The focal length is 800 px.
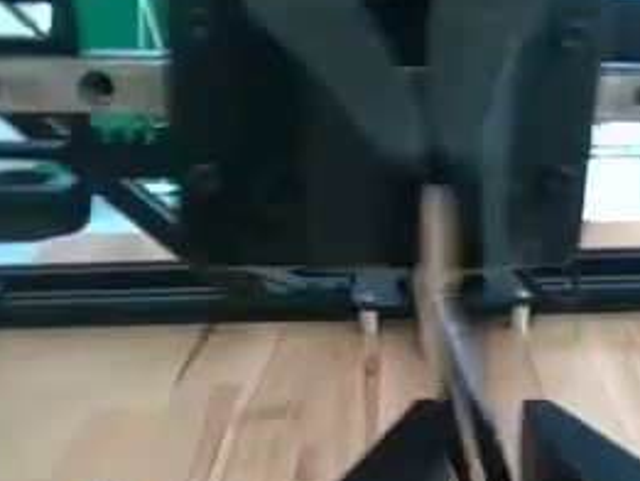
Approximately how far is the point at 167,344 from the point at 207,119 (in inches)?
17.74

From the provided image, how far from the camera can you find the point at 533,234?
139 mm

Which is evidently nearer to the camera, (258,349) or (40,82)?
(40,82)

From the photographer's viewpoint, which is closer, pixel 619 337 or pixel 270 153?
pixel 270 153

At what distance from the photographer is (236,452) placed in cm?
44.1

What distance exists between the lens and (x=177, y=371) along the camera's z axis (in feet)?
1.74

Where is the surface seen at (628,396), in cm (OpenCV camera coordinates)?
(18.6, 9.4, 45.6)

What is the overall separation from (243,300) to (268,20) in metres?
0.48

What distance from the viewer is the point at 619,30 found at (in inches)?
5.99

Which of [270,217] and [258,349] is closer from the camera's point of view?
[270,217]

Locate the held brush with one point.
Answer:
[449,352]

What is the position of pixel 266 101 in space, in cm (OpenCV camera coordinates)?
(-0.8, -2.2, 13.2)

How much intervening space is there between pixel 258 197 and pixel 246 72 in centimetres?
2.0

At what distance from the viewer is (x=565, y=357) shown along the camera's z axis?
50.3cm

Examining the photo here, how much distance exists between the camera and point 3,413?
19.71 inches

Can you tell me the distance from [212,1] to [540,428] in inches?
3.24

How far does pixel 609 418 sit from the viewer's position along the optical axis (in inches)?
17.29

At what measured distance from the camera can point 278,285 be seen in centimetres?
58.9
